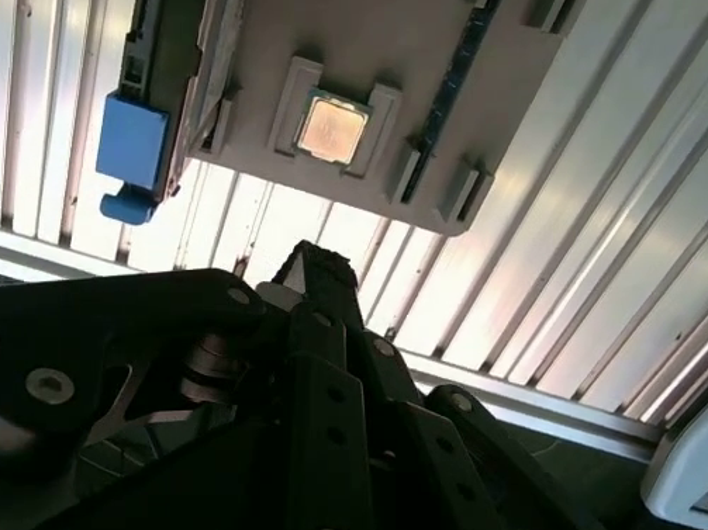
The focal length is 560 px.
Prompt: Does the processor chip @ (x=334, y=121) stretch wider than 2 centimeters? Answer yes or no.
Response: Yes.

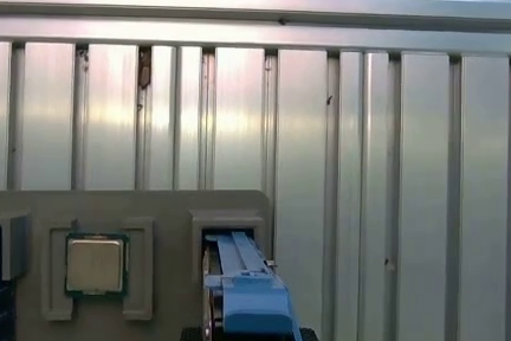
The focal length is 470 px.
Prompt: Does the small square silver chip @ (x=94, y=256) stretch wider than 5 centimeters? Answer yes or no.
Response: No.

